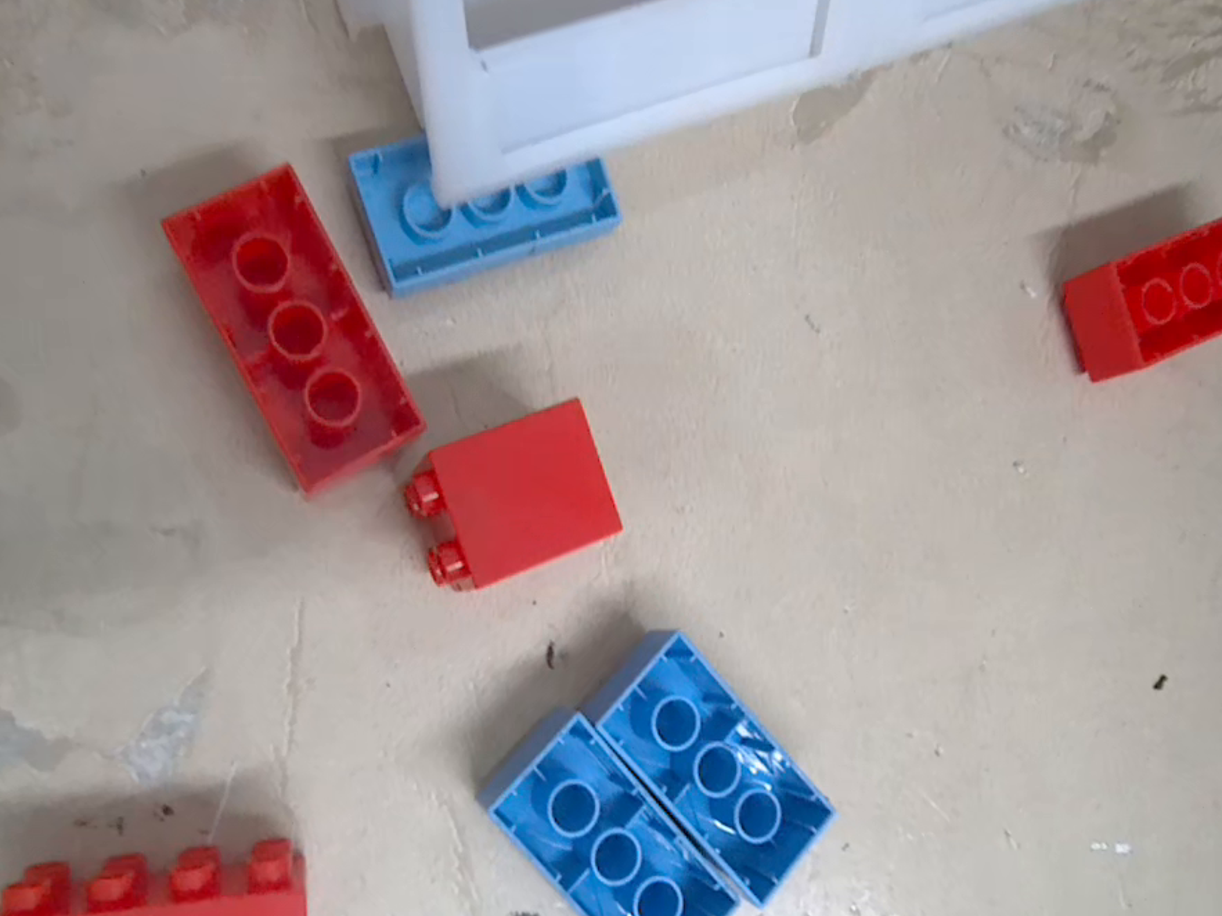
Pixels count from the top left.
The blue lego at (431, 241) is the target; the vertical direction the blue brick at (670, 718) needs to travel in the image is up.
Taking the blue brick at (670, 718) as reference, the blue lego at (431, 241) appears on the left side in the photo.
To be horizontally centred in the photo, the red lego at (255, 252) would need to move right.
